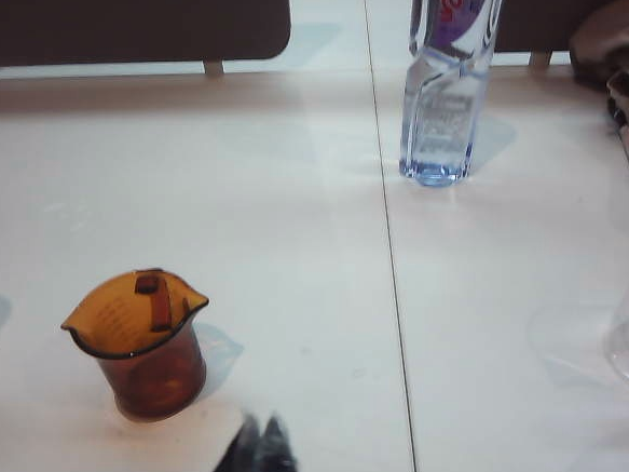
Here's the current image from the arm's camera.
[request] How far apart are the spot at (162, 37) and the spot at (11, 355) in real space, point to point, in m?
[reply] 0.422 m
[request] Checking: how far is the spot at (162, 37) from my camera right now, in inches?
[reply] 23.2 in
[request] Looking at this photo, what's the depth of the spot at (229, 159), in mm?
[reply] 473 mm
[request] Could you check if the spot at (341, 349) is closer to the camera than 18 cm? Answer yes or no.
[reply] no
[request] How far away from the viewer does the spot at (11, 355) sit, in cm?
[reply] 30.4 cm
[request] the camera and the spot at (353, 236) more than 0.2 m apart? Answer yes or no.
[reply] yes
